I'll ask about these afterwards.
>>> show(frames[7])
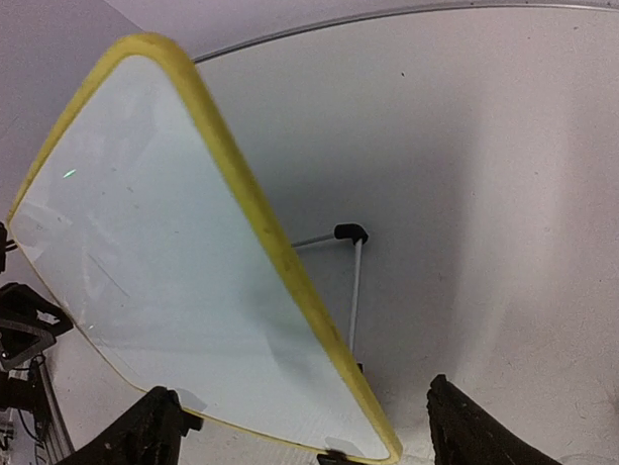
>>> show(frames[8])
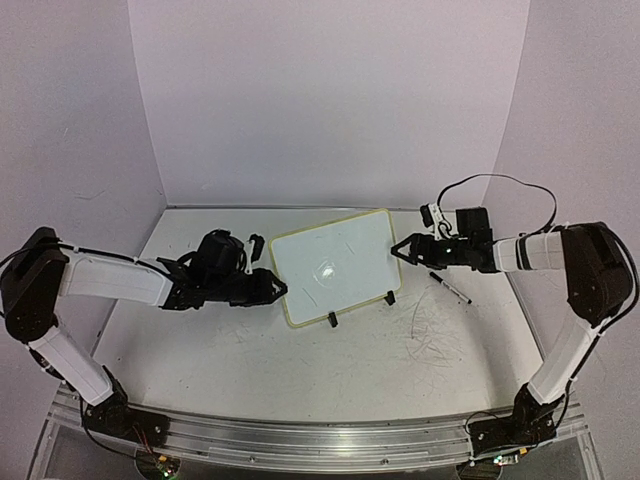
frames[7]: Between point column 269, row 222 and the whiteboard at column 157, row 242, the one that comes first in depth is point column 269, row 222.
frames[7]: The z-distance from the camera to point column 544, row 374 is 147mm.
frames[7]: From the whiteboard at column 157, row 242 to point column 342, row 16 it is 441mm.
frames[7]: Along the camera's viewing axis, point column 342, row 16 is 421mm out.
